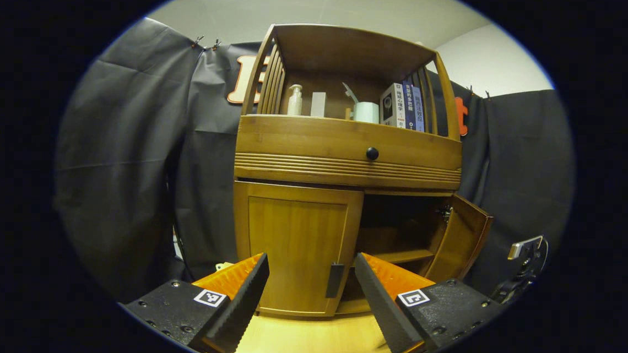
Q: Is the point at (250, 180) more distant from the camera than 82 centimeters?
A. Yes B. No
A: B. No
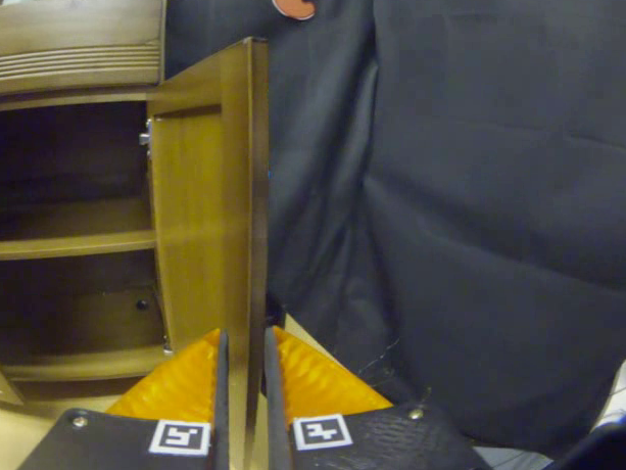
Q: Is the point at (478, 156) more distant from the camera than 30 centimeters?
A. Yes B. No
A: A. Yes
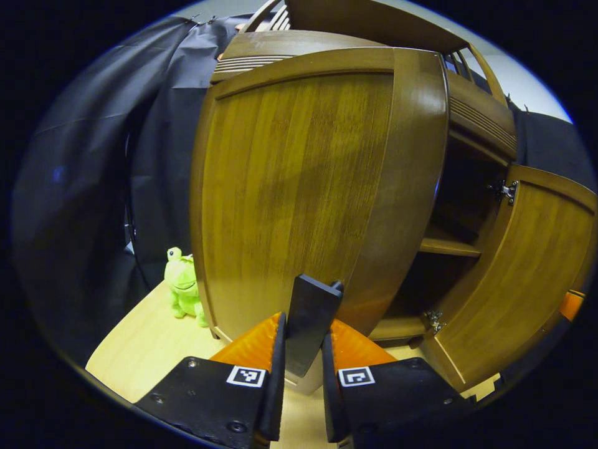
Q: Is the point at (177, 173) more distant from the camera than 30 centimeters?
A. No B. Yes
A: B. Yes
